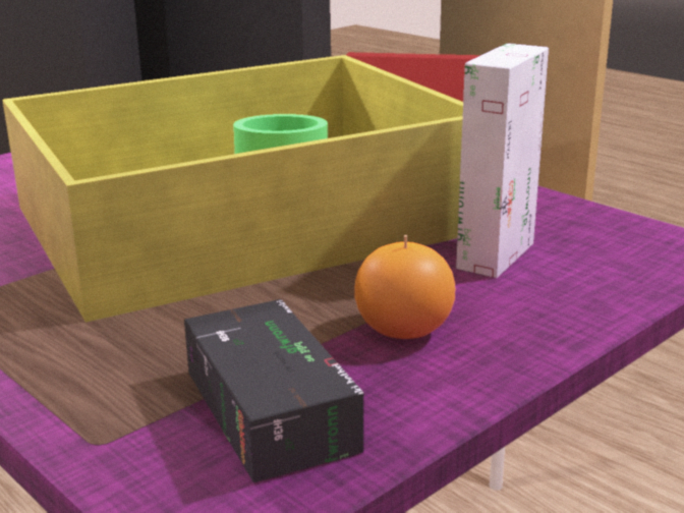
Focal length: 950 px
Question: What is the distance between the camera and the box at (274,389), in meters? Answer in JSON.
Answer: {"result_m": 0.599}

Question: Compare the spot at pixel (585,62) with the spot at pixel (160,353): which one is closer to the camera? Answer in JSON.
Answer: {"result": "spot at pixel (160,353)"}

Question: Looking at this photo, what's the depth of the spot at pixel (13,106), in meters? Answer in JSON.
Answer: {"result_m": 0.951}

